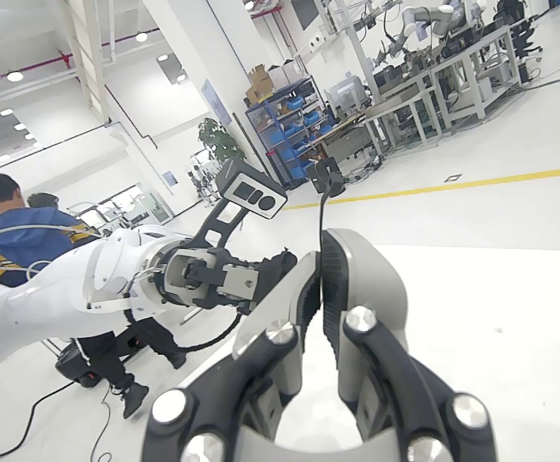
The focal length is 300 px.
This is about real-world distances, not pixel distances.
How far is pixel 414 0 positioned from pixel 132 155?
6048mm

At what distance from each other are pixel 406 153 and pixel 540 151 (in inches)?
72.07

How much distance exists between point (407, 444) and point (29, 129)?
8150mm

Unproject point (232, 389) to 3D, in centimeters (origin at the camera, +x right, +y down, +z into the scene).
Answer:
(-1.1, 3.8, 7.1)

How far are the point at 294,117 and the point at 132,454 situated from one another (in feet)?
14.53

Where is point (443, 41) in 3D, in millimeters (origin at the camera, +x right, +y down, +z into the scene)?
(1879, -2145, 3305)

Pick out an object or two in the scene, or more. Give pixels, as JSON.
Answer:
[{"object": "thin black zip tie", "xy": [322, 204]}]

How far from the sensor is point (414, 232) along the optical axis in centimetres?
203.5

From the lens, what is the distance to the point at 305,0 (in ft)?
19.99

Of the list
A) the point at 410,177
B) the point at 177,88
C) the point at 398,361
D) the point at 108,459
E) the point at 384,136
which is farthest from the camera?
the point at 177,88

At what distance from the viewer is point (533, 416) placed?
0.26 m

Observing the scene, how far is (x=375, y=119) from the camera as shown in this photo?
400.7 cm

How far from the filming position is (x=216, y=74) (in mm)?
4631

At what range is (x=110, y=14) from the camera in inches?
217.13

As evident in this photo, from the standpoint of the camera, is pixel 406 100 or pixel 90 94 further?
pixel 90 94

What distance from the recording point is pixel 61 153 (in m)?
6.57

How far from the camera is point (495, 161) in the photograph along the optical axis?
2257 millimetres

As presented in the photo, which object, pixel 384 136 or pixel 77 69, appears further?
pixel 77 69
